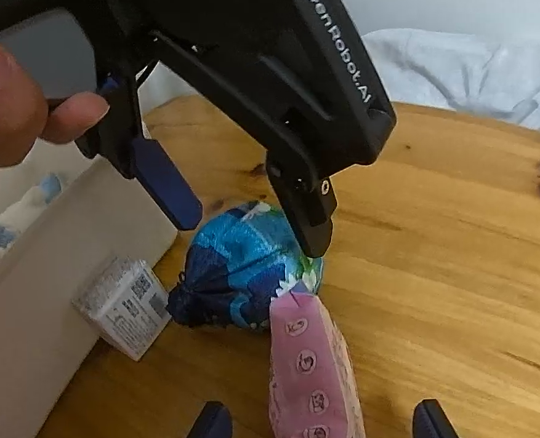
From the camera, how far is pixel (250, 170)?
~304mm
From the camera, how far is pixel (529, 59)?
~450mm
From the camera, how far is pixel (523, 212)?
~199mm
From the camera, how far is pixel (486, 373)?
~132mm
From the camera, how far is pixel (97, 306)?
~170mm
